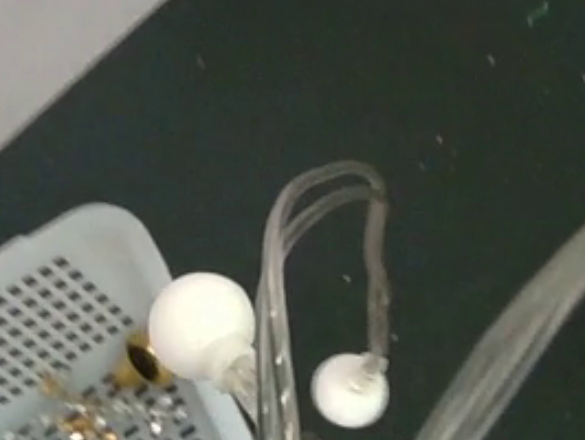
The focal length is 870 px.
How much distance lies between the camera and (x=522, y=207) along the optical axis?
0.51 m

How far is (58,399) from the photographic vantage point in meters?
0.53

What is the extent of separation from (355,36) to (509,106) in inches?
4.76

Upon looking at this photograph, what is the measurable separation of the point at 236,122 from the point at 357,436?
9.01 inches

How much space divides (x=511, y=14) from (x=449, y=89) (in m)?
0.07

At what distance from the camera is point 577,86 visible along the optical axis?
53.1 cm

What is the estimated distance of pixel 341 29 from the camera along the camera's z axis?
599mm

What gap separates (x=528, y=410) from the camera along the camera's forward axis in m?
0.47

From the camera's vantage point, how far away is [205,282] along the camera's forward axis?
122 millimetres

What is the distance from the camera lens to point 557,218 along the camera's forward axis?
0.50 meters

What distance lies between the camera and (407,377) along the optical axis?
0.49 meters

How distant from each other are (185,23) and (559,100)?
0.915 ft

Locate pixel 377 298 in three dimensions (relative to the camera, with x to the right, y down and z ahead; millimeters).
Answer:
(49, 45, 506)

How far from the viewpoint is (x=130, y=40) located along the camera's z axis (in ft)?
2.14

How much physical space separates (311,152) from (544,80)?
0.15 metres

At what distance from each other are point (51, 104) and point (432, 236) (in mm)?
312

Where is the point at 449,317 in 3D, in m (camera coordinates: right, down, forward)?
(0.090, 0.056, 0.500)

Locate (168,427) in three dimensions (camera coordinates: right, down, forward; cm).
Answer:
(-7.3, 12.2, 51.2)
